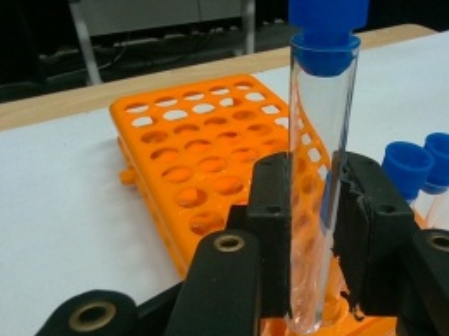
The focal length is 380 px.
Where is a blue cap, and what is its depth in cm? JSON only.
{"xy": [408, 159], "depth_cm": 12.7}
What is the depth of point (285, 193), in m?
0.08
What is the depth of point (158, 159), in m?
0.24
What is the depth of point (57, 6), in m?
1.74
